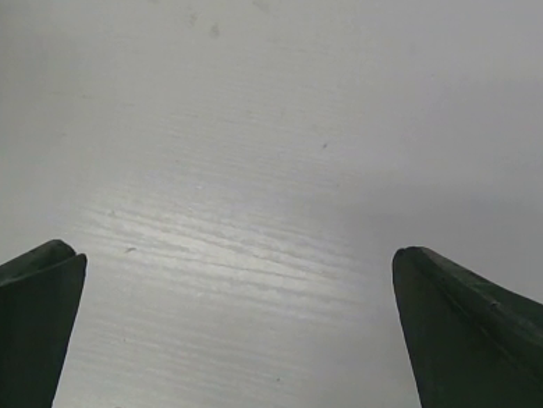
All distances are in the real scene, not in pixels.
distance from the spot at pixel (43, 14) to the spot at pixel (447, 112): 246 mm.
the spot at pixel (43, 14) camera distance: 328 mm.
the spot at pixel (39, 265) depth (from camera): 119 mm.
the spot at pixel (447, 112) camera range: 287 mm.
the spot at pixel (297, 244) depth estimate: 279 mm.
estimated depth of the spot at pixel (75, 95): 312 mm.
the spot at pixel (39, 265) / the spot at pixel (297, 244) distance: 172 mm.
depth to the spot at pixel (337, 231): 279 mm.
